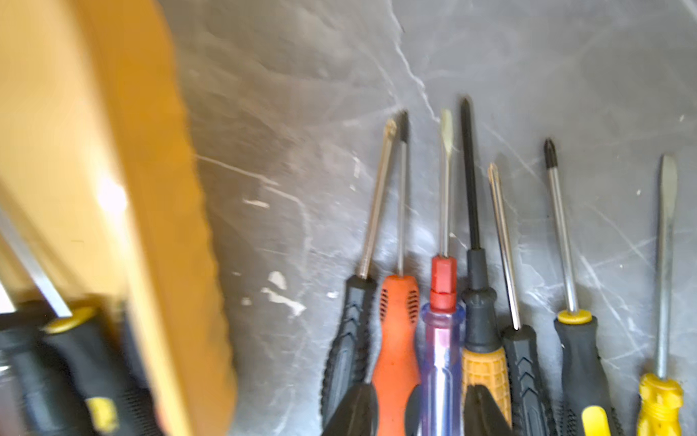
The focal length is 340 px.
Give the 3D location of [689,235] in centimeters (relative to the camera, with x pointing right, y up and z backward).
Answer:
(15.2, -0.7, -13.0)

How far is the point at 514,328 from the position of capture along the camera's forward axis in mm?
151

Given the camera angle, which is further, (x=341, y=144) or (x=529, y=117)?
(x=341, y=144)

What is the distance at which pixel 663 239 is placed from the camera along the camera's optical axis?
13.1 cm

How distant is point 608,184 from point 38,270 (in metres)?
0.25

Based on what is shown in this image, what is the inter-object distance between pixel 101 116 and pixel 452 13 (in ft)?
0.46

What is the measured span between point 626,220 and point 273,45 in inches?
7.31

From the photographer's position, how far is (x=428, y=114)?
0.16 metres

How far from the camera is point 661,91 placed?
0.421 ft

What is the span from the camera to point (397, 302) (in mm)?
156

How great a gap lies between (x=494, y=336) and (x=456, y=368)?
2.2cm

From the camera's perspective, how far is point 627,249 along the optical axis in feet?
0.45

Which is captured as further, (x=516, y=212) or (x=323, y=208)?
(x=323, y=208)

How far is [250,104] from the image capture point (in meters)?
0.18

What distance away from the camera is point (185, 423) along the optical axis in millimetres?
117

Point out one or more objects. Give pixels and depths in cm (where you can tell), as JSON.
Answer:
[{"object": "orange handle", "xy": [396, 378], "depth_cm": 15.5}, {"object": "clear purple handle", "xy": [442, 393]}]

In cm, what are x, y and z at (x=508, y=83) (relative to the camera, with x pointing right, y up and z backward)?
(7.4, 5.8, -14.7)
